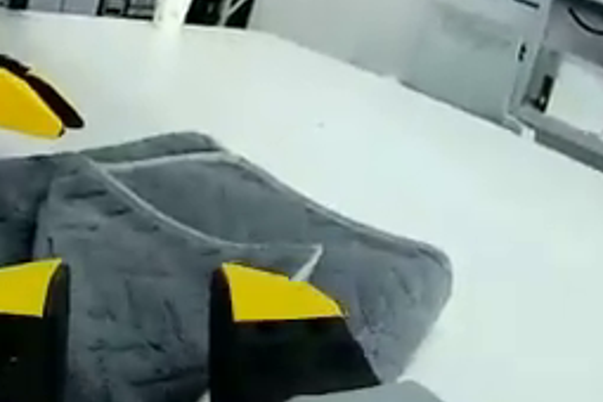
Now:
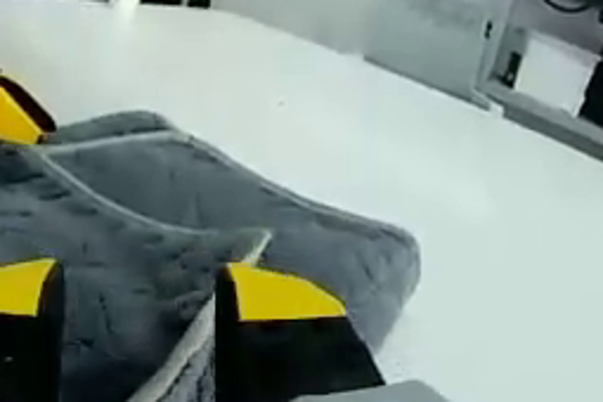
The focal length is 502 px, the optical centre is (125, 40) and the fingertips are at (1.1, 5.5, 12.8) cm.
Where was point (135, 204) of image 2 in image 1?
[190, 220]
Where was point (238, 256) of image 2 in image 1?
[288, 268]
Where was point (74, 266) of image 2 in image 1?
[139, 275]
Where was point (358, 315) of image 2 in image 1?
[391, 327]
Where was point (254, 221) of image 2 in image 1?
[301, 238]
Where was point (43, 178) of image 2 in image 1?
[106, 194]
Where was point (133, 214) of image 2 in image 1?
[189, 229]
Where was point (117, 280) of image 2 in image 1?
[180, 291]
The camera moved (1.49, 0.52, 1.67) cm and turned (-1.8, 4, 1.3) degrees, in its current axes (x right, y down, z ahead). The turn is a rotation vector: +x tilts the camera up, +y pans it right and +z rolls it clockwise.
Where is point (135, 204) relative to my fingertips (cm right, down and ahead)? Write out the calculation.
In image 1: (190, 220)
Lens distortion: too large to triangulate
Estimated depth ≈ 25.7 cm
Right of the camera ≈ 0.6 cm
Down from the camera ≈ 8.7 cm
From the fingertips = (right, down, depth) - fingertips = (0.6, 8.7, 25.7) - (1.1, 5.5, 12.8) = (-0.5, 3.2, 12.9) cm
Between the fingers? no
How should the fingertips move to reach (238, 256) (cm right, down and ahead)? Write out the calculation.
In image 1: (288, 268)
Lens distortion: too large to triangulate
Estimated depth ≈ 18.6 cm
Right of the camera ≈ 4.6 cm
Down from the camera ≈ 8.7 cm
From the fingertips = (right, down, depth) - fingertips = (4.6, 8.7, 18.6) - (1.1, 5.5, 12.8) = (3.5, 3.2, 5.8) cm
Between the fingers? no
